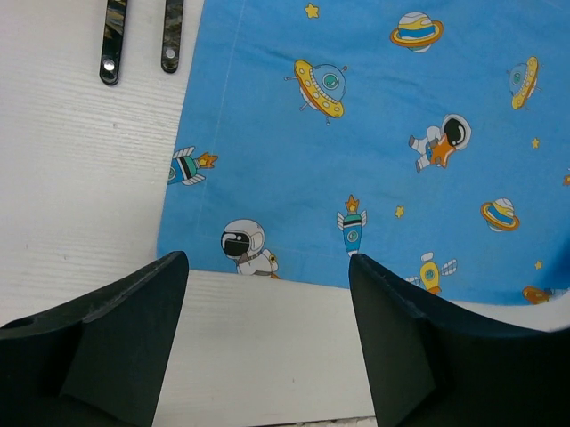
Depth check: which is nearer the camera, the point at column 516, row 116 or the point at column 347, row 27? The point at column 347, row 27
Need to know if the point at column 412, row 234 is further from the camera than the point at column 374, row 300. Reply YES or NO. YES
Tell me how far into the scene the point at column 536, row 100 sits, measured from the camera. Approx. 36.9 centimetres
What's the distance to the point at column 305, row 403 from the camera position? Approx. 32.0 centimetres
What's the 3D distance the point at column 374, row 300 to the point at column 445, row 36? Approx. 31.7 centimetres
